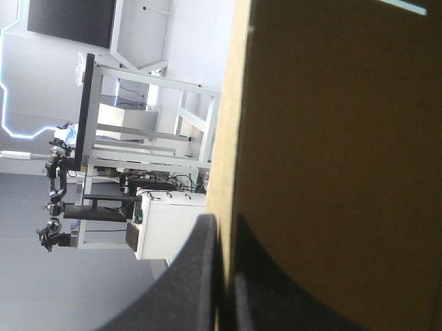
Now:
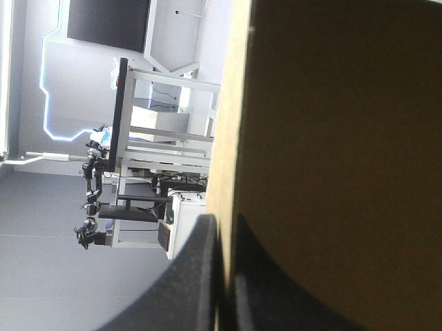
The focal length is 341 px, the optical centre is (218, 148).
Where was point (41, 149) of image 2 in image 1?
[0, 147]
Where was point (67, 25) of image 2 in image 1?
[27, 18]
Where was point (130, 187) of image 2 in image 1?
[96, 187]
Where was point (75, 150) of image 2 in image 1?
[37, 148]
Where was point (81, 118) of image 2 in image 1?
[42, 115]
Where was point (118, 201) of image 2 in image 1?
[84, 200]
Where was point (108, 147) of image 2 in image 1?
[73, 145]
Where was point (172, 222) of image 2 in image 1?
[141, 222]
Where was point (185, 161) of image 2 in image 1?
[154, 159]
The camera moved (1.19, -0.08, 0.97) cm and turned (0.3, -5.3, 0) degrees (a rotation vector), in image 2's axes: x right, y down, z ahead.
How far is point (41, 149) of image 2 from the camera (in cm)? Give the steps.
Same point in image 1: (0, 147)
Lens distortion: small
Without the rotation = (0, 147) rotated by (-0.3, 5.3, 0) degrees = (42, 149)
Shift in x = 42 - 41 = 1 px, too small to triangulate
Estimated depth ~ 512.5 cm
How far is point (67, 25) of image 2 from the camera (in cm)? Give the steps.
Same point in image 1: (27, 18)
Lens distortion: small
Without the rotation = (27, 18) rotated by (-0.3, 5.3, 0) degrees = (67, 26)
Shift in y = 26 - 25 = 1 px, too small to triangulate
Estimated depth ~ 517.5 cm
